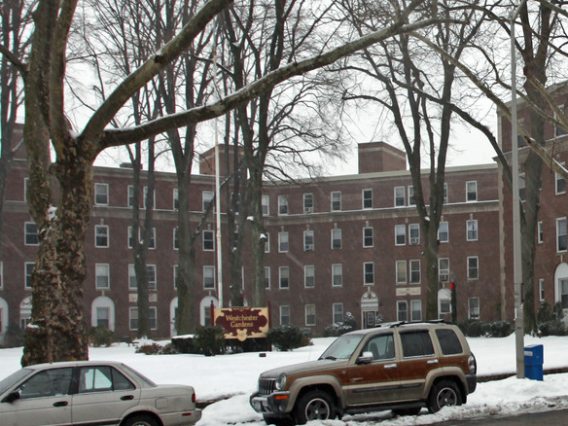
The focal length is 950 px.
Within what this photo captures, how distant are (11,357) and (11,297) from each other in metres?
32.9

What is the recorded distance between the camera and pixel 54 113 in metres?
15.2

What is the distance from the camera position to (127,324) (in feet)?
229

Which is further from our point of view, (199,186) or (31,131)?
(199,186)

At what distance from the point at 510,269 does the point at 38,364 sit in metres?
44.8

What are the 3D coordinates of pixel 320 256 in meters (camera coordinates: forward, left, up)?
(74.27, -2.85, -3.35)

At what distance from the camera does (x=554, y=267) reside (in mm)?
48885

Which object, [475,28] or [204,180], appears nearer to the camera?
[475,28]

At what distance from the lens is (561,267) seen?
159 ft

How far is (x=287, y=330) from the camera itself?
3293cm

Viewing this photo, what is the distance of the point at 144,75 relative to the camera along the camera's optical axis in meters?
14.9

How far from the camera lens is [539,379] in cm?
2002

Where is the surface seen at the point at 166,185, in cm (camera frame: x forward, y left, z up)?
(7206, 840, 202)

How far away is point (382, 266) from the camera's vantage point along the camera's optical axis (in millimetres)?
71455

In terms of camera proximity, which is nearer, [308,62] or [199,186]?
[308,62]

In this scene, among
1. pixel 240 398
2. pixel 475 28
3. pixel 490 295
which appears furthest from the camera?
pixel 490 295

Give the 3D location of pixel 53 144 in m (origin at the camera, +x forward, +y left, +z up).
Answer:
(15.16, 3.42, 1.03)

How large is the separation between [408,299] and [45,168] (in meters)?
56.3

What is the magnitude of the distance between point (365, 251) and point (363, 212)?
9.72 feet

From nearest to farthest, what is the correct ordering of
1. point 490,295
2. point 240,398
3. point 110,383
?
point 110,383
point 240,398
point 490,295

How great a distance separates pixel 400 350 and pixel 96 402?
5.00 m

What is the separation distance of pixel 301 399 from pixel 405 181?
57.2 m

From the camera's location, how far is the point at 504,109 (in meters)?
21.2
